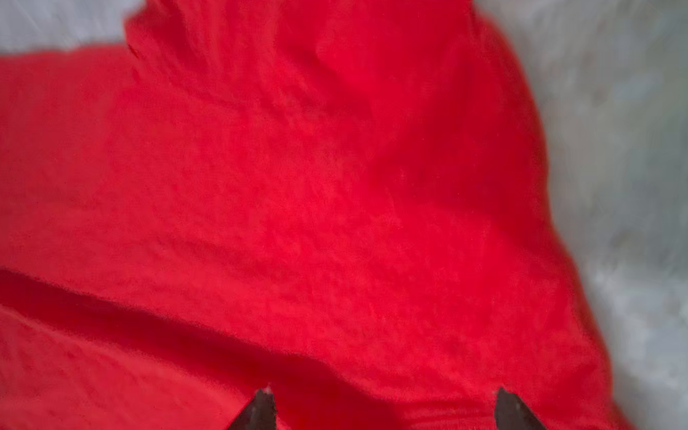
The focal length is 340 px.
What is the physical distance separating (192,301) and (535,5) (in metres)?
0.234

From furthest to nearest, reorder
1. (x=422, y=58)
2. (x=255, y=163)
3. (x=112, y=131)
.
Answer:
(x=112, y=131)
(x=255, y=163)
(x=422, y=58)

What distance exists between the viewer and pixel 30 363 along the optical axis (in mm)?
326

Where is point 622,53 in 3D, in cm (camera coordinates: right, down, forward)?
(10.2, -5.5, 11.4)

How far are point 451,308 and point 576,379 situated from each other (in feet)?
0.179

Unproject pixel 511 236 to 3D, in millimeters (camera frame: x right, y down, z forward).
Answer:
(70, 9, 136)

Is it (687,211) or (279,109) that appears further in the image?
(279,109)

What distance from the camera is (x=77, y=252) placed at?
0.279m

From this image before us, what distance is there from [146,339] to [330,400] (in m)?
0.143

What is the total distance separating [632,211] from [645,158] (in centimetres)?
1.9

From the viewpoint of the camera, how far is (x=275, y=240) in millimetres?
194

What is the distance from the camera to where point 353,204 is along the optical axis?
0.170 metres

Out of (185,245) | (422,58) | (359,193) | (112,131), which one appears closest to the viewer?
(422,58)

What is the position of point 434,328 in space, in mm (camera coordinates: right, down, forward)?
(42, 49, 154)

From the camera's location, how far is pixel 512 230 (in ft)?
0.444

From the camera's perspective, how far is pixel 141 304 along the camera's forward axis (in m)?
0.252

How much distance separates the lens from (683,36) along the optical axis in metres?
0.105

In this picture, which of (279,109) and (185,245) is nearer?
(279,109)

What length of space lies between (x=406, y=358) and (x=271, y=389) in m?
0.084

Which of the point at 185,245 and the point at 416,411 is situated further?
the point at 185,245

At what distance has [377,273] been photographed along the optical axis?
0.545 ft

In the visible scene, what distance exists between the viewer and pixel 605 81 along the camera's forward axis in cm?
11.7

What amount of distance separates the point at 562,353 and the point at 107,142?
295 millimetres
